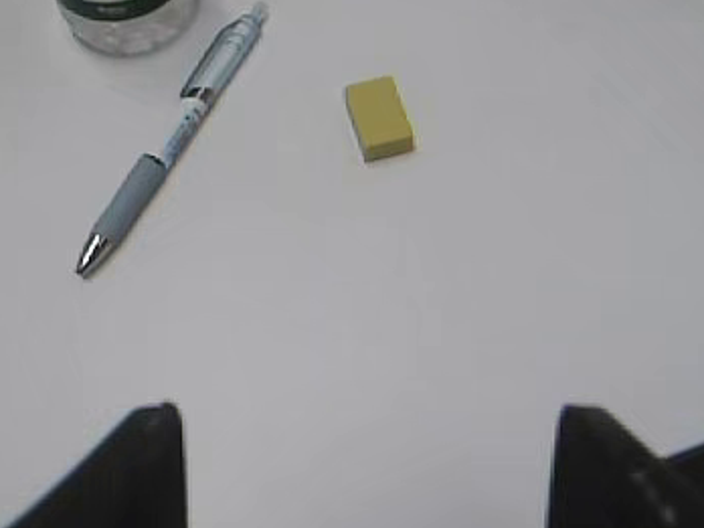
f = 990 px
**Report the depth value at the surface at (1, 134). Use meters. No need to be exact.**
Somewhere near 0.41 meters.

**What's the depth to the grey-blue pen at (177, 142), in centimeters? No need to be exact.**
That's 40 centimeters.

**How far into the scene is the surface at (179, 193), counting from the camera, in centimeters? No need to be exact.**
40 centimeters.

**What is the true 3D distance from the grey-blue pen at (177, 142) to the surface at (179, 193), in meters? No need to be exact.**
My estimate is 0.02 meters.

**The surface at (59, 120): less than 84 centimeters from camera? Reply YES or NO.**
YES

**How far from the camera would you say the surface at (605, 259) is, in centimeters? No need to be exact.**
It's 38 centimeters away.

